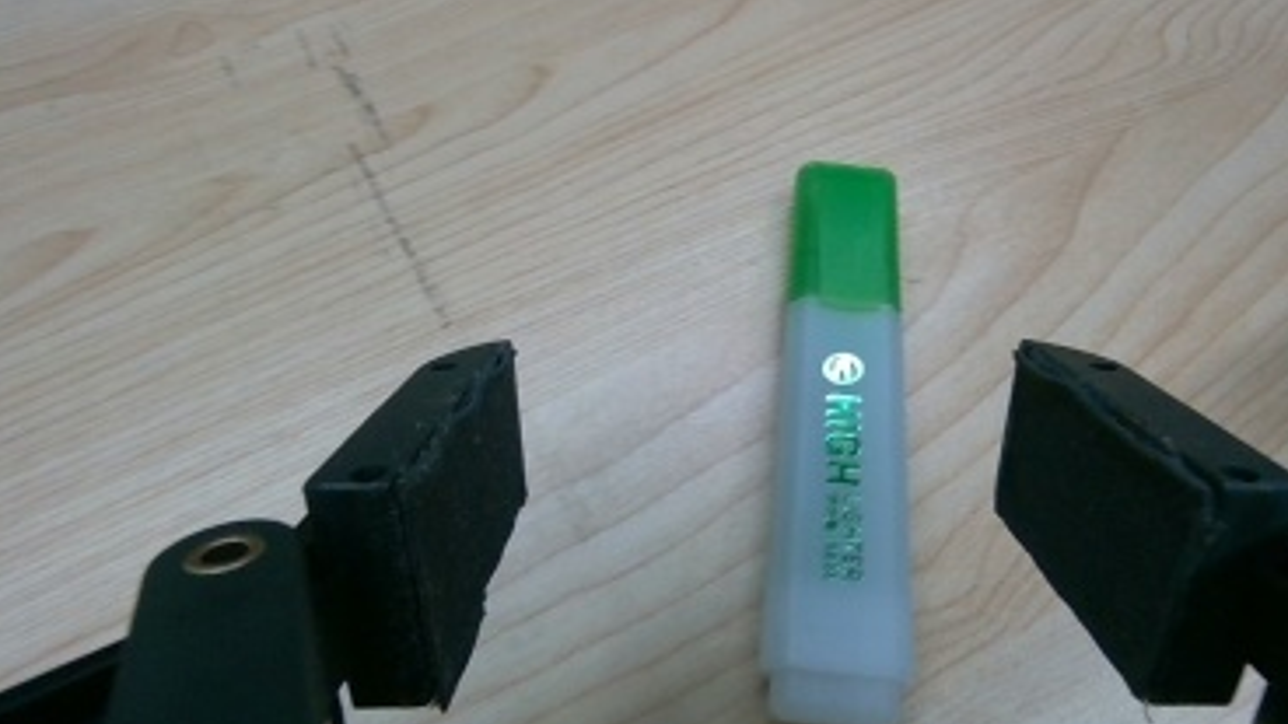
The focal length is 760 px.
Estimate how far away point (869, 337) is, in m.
0.154
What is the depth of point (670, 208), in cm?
18.5
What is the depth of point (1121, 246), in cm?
18.4
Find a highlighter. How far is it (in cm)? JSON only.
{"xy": [838, 613], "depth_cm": 12.8}
